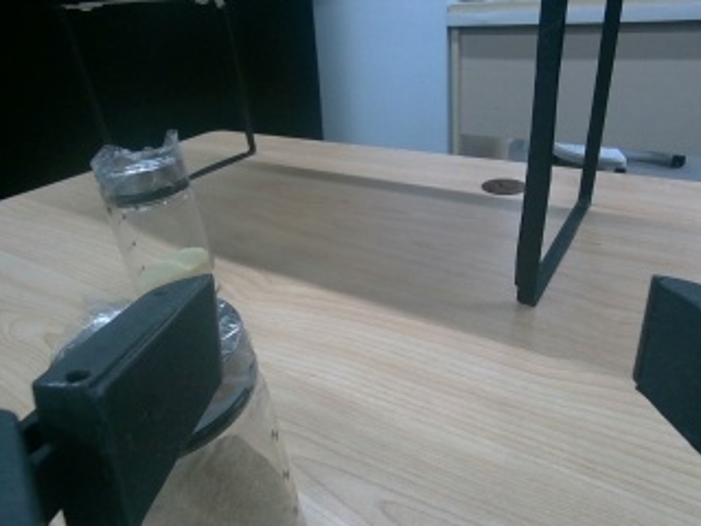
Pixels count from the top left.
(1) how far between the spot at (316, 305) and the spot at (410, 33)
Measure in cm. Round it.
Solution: 162
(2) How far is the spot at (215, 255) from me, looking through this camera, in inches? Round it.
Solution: 18
